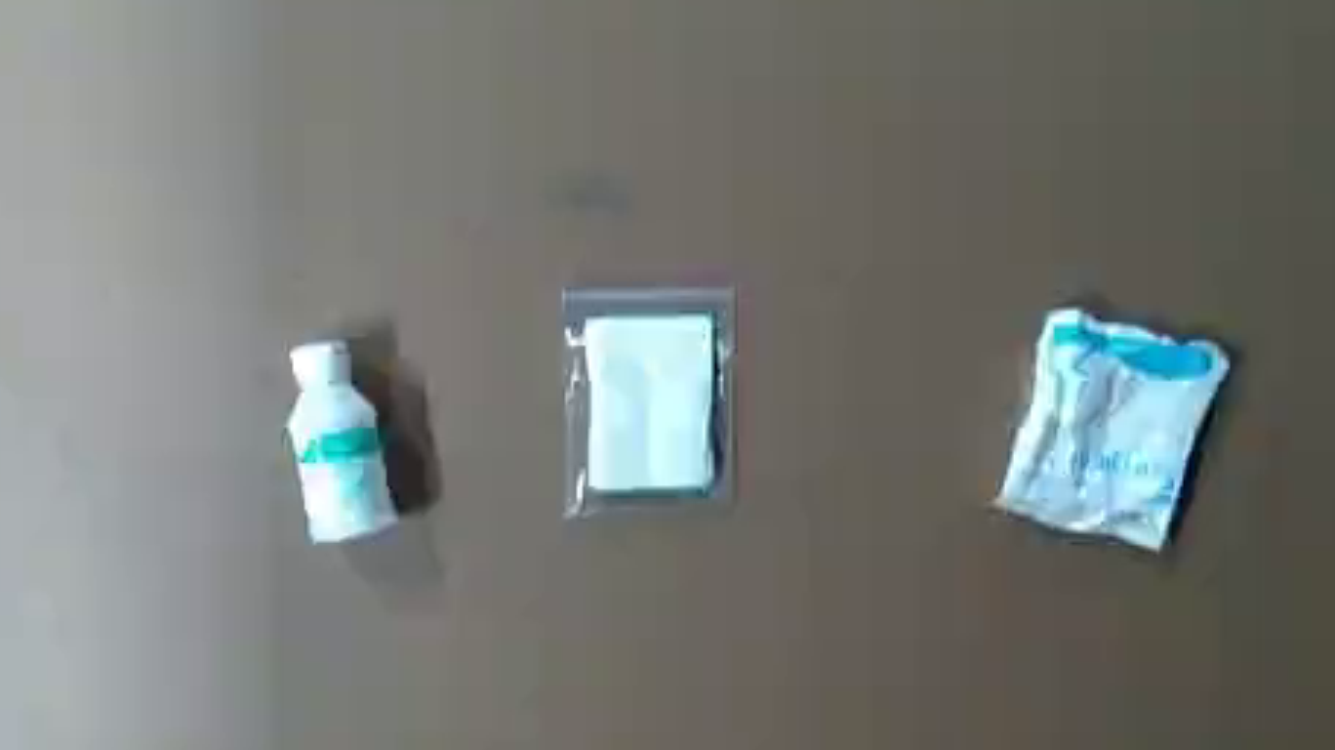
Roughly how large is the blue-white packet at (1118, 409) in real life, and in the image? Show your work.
Real size ≈ 10.9 cm
Edges: (1085, 533), (1140, 329)
Size in pixels = sqrt((1140 - 1085)^2 + (533 - 329)^2) = 211 px
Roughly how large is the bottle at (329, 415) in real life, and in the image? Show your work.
Real size ≈ 10.0 cm
Edges: (315, 345), (356, 537)
Size in pixels = sqrt((356 - 315)^2 + (537 - 345)^2) = 196 px
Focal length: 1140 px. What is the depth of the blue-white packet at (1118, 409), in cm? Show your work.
Distance = focal length * real size / size in pixels = 1140 * 10.9 / 211 = 58.9 cm
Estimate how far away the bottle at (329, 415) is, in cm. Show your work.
Distance = focal length * real size / size in pixels = 1140 * 10.0 / 196 = 58.2 cm
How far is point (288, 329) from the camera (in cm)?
60.6
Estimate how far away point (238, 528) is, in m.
0.622
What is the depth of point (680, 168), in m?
0.584
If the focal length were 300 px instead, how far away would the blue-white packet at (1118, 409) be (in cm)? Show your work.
Distance = focal length * real size / size in pixels = 300 * 10.9 / 211 = 15.5 cm
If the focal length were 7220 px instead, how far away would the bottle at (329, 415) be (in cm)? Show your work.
Distance = focal length * real size / size in pixels = 7220 * 10.0 / 196 = 368.4 cm
